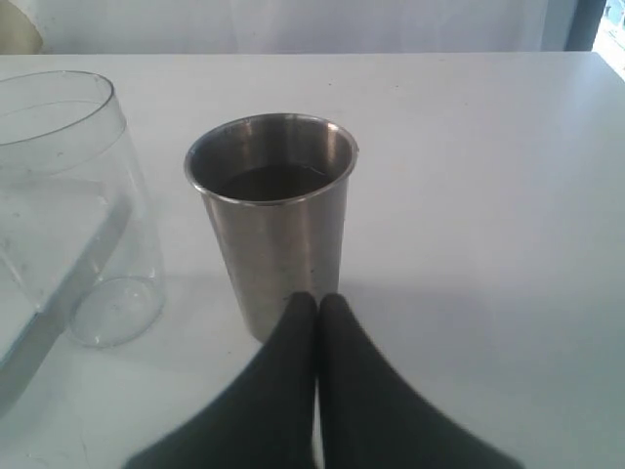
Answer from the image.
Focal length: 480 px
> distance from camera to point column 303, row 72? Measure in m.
0.647 m
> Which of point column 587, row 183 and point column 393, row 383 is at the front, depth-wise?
Point column 393, row 383
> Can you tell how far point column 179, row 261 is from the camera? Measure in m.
0.369 m
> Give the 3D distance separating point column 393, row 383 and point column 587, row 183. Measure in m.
0.413 m
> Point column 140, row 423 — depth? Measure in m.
0.269 m
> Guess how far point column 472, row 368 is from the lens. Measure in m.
0.285 m
